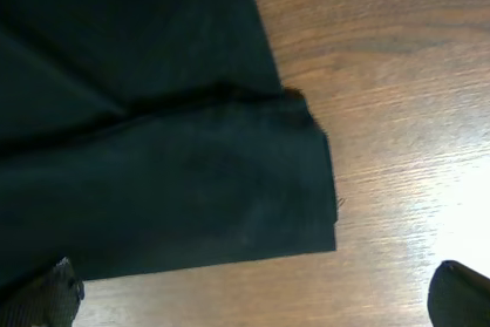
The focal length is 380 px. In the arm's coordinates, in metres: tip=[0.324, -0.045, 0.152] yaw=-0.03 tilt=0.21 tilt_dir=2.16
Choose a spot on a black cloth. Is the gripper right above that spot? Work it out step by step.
Black cloth: pixel (101, 140)
Where the gripper would land: (285, 129)
Offset right in the image ≈ -0.131 m
Offset up in the image ≈ -0.012 m
Image right, in the arm's axes = (cos(yaw), sin(yaw)) = (cos(-0.03), sin(-0.03)) = (1.000, -0.030)
Image up, in the arm's axes = (-sin(yaw), cos(yaw)) = (0.030, 1.000)
Move = offset right × image right + offset up × image up = -0.131 × (1.000, -0.030) + (-0.012) × (0.030, 1.000) = (-0.131, -0.008) m
Target = tip + move = (0.324, -0.045) + (-0.131, -0.008) = (0.193, -0.053) m
Length of the move = √((-0.131)² + (-0.008)²) = 0.131 m
Lined up (within 0.02 m)? 0.131 ≥ 0.02, so no
